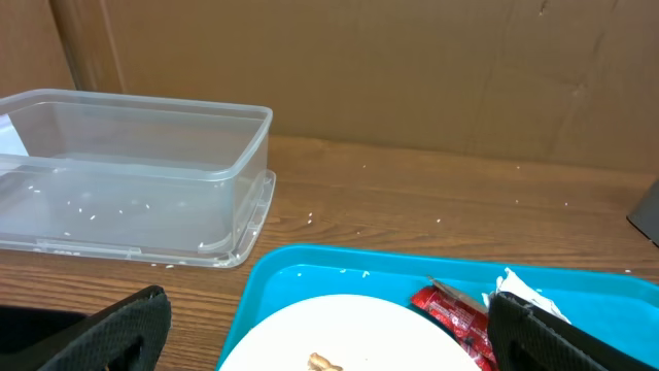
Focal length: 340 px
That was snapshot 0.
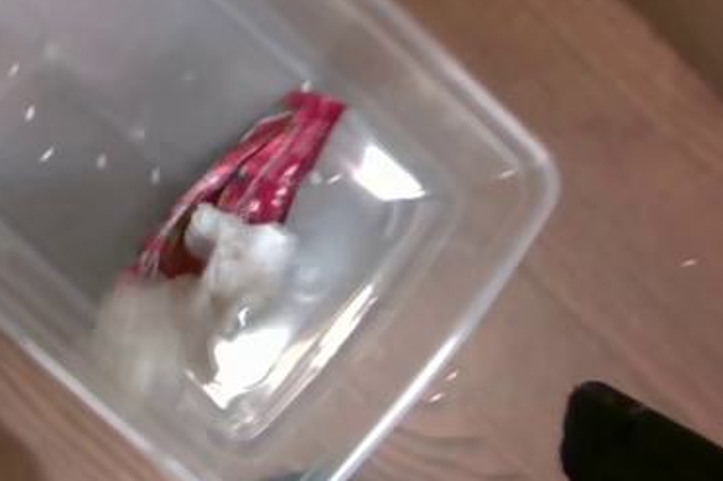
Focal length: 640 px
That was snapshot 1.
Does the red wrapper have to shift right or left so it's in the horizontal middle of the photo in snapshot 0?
left
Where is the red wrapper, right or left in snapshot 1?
left
